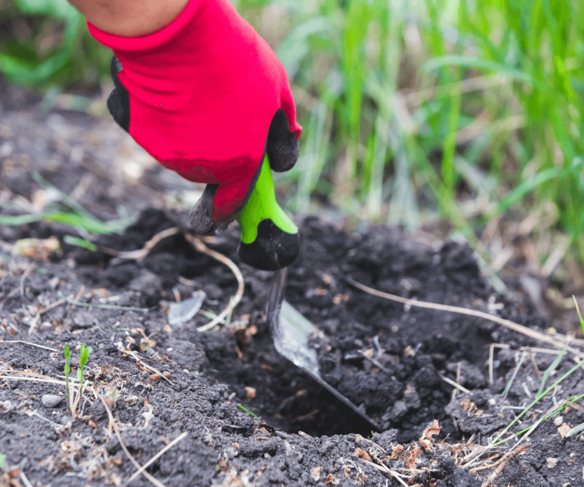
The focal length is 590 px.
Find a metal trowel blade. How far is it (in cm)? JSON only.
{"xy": [297, 339], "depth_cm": 38.6}
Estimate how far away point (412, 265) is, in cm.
48.1
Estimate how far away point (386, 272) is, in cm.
47.5
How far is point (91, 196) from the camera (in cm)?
53.9
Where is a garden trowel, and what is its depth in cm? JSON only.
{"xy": [276, 256], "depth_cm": 33.6}
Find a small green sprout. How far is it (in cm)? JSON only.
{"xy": [67, 370], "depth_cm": 28.8}
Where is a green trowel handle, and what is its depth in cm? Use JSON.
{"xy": [263, 208], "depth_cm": 32.5}
